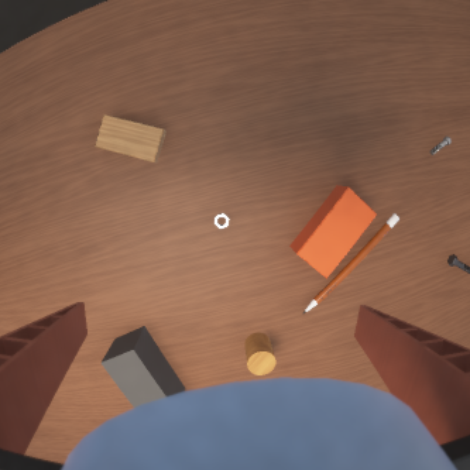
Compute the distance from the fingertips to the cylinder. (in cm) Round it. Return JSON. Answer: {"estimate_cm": 21}
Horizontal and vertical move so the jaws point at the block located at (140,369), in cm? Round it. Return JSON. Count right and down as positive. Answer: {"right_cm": -7, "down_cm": 13}
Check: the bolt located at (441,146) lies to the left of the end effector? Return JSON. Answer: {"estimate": false}
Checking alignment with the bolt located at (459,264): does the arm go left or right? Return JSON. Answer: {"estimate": "right"}
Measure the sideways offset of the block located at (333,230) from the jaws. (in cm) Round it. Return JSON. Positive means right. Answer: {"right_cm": 11}
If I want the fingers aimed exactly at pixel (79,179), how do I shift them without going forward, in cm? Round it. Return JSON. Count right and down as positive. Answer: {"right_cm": -13, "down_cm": -5}
